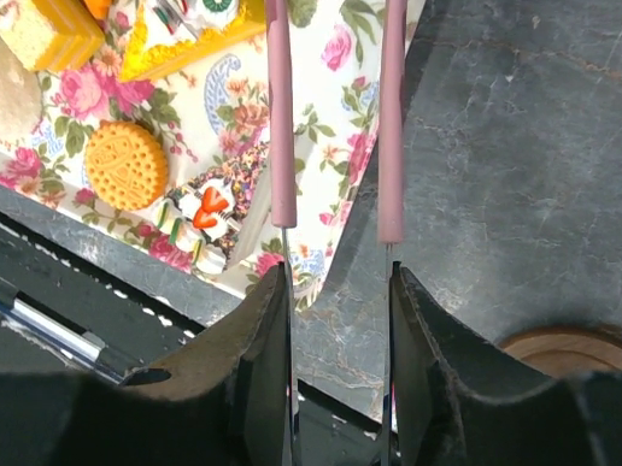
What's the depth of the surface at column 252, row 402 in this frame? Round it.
The depth is 7 cm.
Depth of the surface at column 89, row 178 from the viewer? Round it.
29 cm from the camera.
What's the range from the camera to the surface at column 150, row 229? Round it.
I'd say 30 cm.
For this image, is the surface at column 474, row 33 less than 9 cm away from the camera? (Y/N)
N
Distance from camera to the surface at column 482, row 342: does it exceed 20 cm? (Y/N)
N
